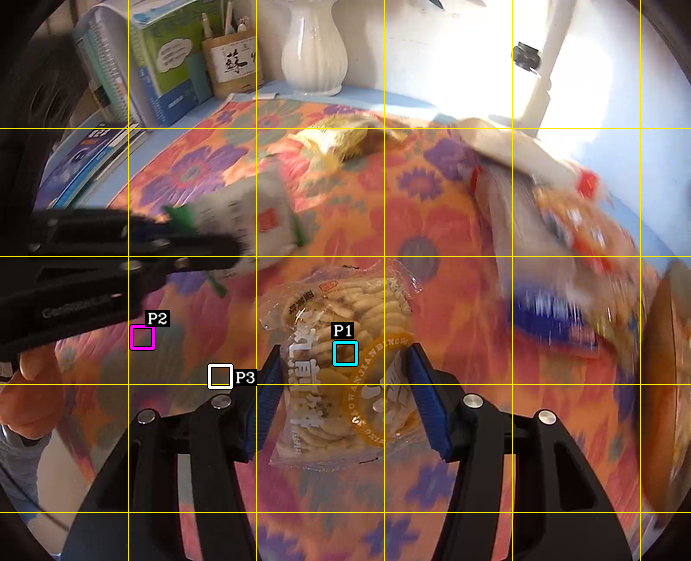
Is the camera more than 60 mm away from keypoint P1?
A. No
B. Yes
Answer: B. Yes
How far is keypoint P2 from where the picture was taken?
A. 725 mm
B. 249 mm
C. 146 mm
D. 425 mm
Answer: C. 146 mm
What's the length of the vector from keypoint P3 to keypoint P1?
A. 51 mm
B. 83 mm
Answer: B. 83 mm
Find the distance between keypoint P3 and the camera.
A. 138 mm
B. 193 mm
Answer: A. 138 mm
